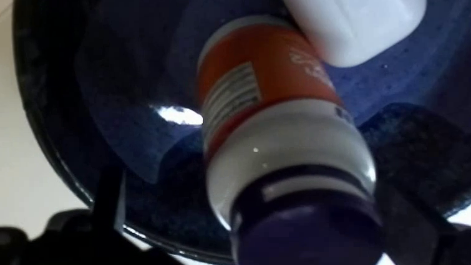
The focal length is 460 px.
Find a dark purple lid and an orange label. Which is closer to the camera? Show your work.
Dark purple lid: pixel (309, 232), depth ≈ 12.6 cm
Orange label: pixel (261, 68), depth ≈ 16.1 cm
Depths: 12.6 < 16.1
Answer: dark purple lid
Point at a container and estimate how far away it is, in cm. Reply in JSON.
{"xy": [289, 171], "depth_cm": 13.1}
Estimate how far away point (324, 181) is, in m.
0.127
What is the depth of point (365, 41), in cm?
17.3
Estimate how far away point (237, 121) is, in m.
0.150
